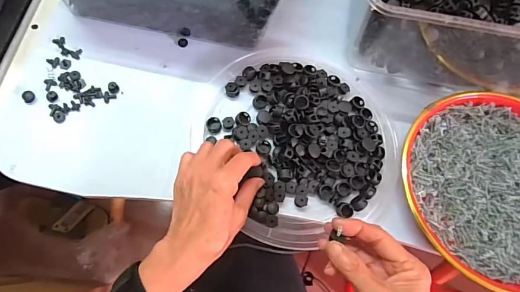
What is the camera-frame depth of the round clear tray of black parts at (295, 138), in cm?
41.3
